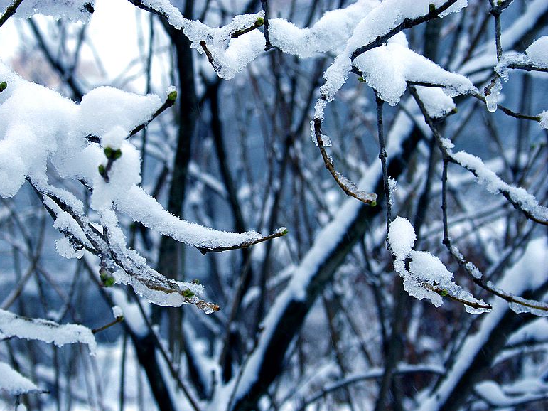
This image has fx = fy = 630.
How long is the thin twig at [338, 175] please in cm? Just the number.
8.8
What depth does the camera see the clump of snow at [31, 331] at in cm? Just the number.
67.1
Estimate the camera's range to the thin twig at [338, 175]. Report lengths in cm. Just the number.
53.6
